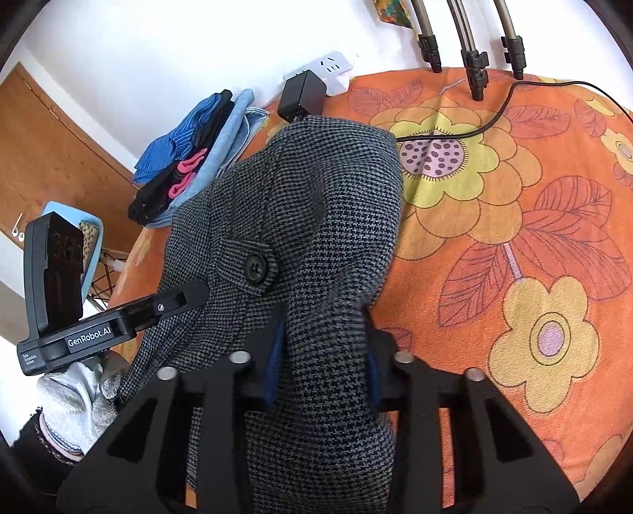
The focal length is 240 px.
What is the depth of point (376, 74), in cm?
26.3
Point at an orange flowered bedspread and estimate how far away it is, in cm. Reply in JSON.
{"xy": [508, 279], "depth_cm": 9.6}
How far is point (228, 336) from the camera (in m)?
0.140
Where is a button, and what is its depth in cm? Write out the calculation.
Position in the image: (256, 266)
Endpoints: (256, 253), (256, 284)
Apparent size = 284 - 253 = 31 px
Real size ≈ 1.9 cm
Depth = focal length × real size / apparent size = 240 × 1.9 / 31 = 14.7 cm
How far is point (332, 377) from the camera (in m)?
0.076
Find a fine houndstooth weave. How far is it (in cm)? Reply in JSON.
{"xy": [315, 202], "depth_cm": 12.8}
